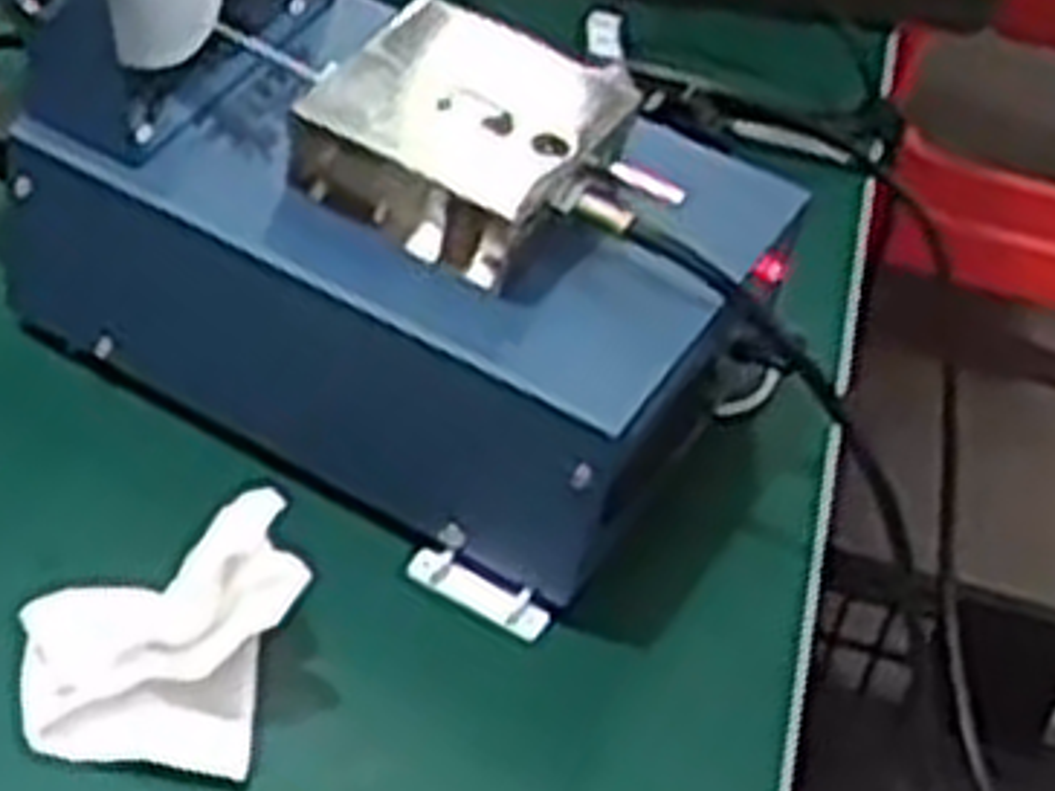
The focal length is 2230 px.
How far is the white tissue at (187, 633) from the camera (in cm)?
52.4
